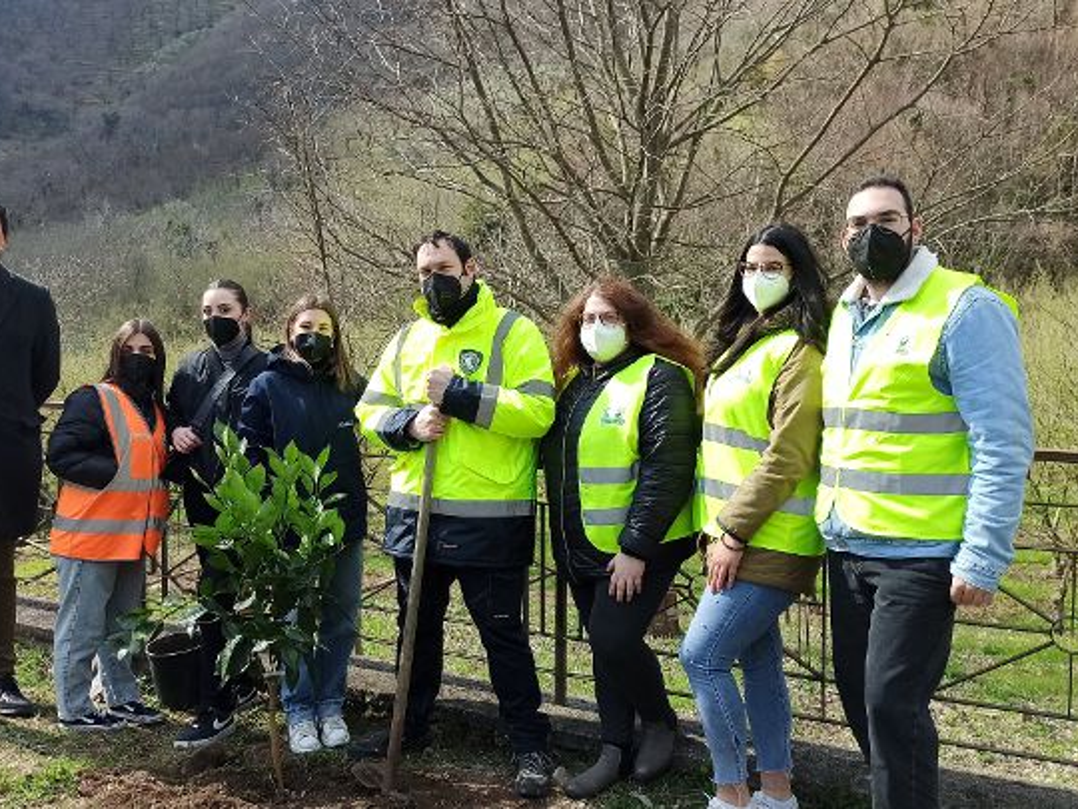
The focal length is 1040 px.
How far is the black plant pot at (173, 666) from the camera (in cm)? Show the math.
Opposite edges: (171, 631), (177, 711)
Real size ≈ 30.8 cm
Size in the image = √((177 − 171)² + (711 − 631)²) = 80 px
Depth = focal length × real size ÷ size in the image = 1040 × 30.8 ÷ 80 = 400.4 cm
